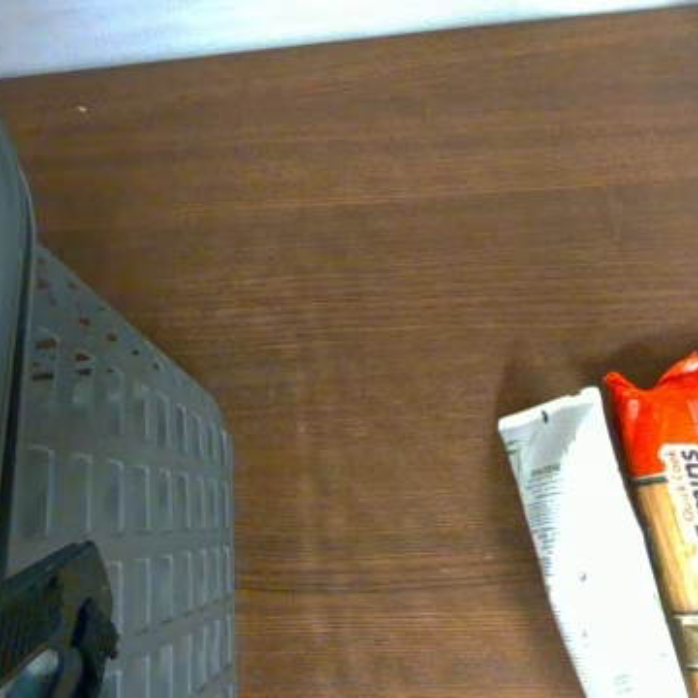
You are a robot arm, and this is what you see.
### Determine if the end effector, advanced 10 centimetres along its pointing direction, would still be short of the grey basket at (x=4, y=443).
No

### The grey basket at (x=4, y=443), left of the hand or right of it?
Should be left.

